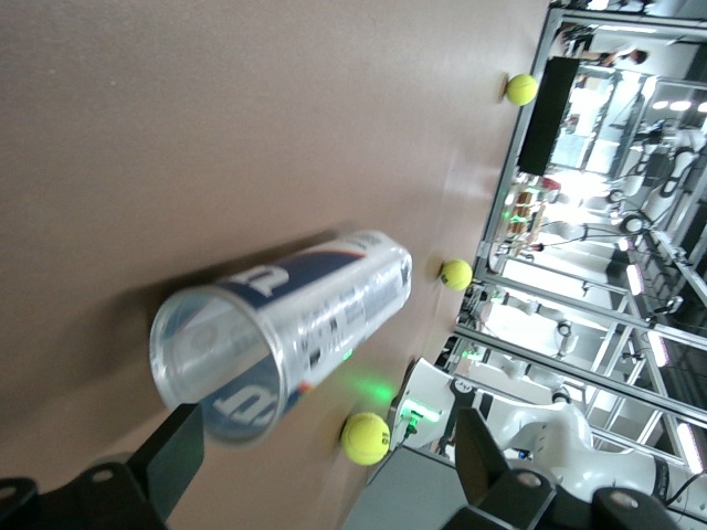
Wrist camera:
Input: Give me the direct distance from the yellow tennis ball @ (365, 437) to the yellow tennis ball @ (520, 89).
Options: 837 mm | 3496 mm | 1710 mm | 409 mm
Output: 837 mm
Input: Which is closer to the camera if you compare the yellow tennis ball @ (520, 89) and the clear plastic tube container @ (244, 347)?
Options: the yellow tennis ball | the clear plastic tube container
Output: the clear plastic tube container
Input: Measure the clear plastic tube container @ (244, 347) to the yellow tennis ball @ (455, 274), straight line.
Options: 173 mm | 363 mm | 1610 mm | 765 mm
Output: 765 mm
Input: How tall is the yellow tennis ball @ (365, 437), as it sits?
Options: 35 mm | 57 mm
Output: 57 mm
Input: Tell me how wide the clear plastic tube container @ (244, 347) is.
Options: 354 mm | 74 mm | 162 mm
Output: 74 mm
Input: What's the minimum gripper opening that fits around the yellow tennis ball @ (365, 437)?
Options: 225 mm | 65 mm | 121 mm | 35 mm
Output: 65 mm
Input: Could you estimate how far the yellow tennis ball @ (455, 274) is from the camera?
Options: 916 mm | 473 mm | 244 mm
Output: 916 mm
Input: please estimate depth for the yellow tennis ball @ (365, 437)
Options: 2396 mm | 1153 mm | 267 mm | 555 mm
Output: 555 mm
